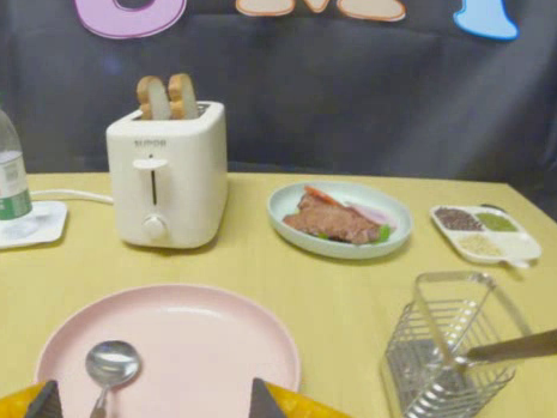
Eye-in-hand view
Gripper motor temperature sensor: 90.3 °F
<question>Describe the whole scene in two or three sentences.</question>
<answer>A light wooden-looking table is set with kitchen items, including a white toaster holding bread, a pink plate with a spoon, a dish of food, a divided tray and a metal basket. A dark cloth with colourful shapes hangs behind the table. Yellow-tipped gripper fingers show at the bottom edge.</answer>
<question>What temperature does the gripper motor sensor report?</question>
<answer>The gripper motor sensor reports 90.3 °F.</answer>
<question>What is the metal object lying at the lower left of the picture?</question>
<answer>A spoon</answer>
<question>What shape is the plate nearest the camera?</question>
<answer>Round</answer>
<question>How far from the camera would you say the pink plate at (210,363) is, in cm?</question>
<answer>30.0 centimeters.</answer>
